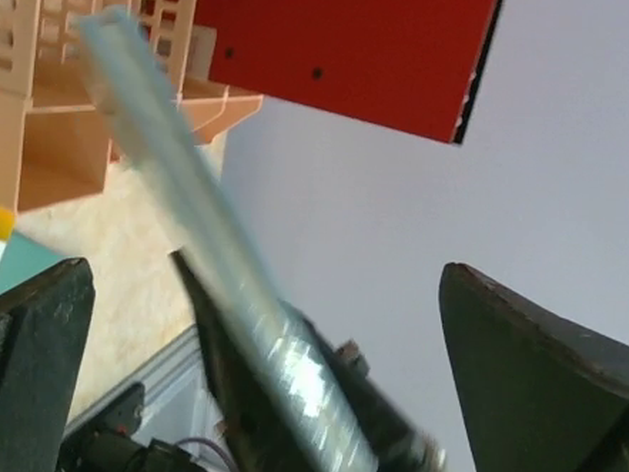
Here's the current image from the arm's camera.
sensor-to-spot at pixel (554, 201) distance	29 inches.
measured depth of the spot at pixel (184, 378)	34 inches.
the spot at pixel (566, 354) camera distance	4 inches.
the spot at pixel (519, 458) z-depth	4 inches.
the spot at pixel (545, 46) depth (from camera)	27 inches.
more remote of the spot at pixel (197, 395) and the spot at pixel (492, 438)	The spot at pixel (197, 395).
